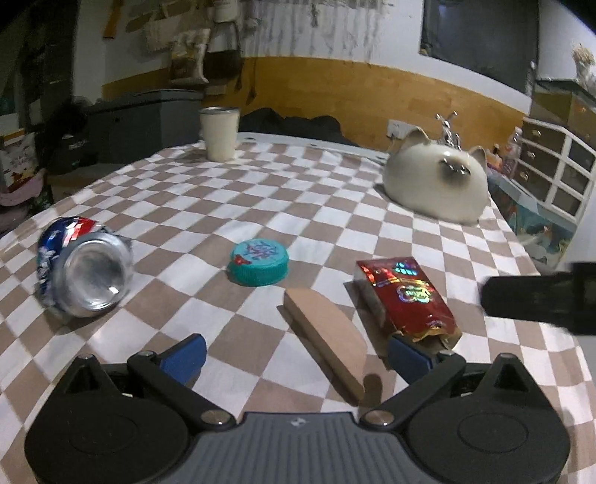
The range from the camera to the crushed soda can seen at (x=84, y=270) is 15 cm.
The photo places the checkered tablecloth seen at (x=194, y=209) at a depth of 32 cm.
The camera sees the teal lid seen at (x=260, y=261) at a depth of 22 cm.
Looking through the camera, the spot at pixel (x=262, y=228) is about 29 cm away.
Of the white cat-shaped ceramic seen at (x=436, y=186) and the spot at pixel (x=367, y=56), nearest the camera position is the white cat-shaped ceramic seen at (x=436, y=186).
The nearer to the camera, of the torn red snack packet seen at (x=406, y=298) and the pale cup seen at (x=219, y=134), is the torn red snack packet.
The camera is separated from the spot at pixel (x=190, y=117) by 126 cm.
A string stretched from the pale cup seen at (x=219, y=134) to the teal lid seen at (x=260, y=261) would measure 38 cm.
